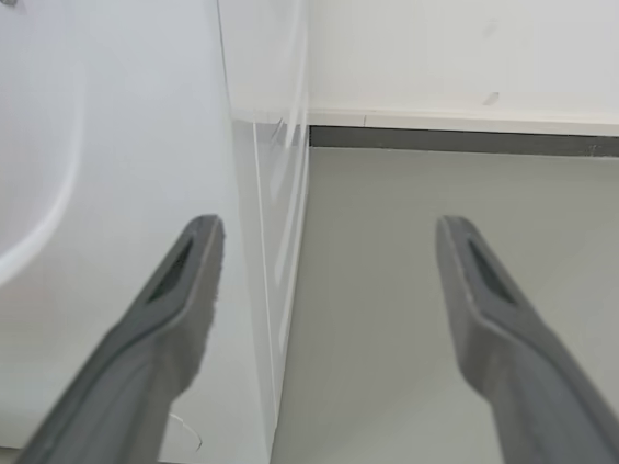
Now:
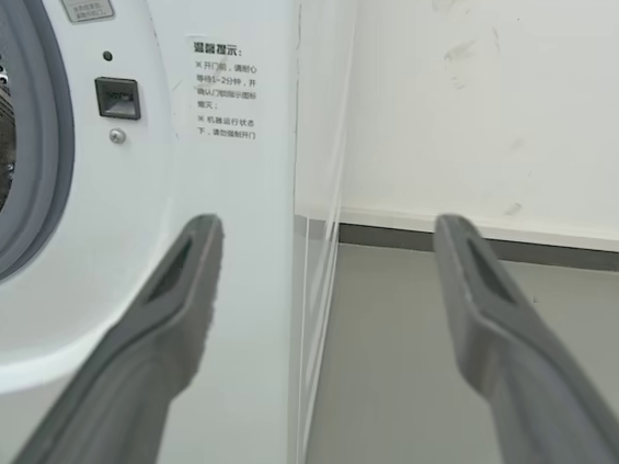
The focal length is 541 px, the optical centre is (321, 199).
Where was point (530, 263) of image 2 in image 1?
[504, 154]
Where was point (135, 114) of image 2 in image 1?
out of view
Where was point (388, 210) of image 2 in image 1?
[360, 108]
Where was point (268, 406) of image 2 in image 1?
[227, 299]
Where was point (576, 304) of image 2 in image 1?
[555, 191]
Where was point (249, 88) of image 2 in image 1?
out of view
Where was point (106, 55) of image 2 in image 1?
out of view
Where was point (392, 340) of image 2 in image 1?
[370, 239]
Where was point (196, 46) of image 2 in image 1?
out of view
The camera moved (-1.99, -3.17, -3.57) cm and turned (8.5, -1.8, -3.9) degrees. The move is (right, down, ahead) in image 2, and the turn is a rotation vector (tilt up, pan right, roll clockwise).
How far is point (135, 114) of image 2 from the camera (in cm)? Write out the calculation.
Match in image 1: out of view, so can't triangulate
Depth by eye ≈ 29.7 cm
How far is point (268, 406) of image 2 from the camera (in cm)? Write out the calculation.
Match in image 1: (227, 299)
Lens distortion: small
With the camera's turn undone = (227, 299) rotated by (-8.5, 1.8, 3.9) degrees = (232, 378)
Disparity in x = 232 - 268 = -36 px
Pixels from centre = 232 - 321 = -89 px
Depth = (focal length · move right - pixels from centre · move ahead) / disparity = (541 · (-1.99) - (-89) · (-3.57)) / (-36) = (-1076.59 - 317.73) / (-36) = -1394.32 / (-36) = 38.7 cm
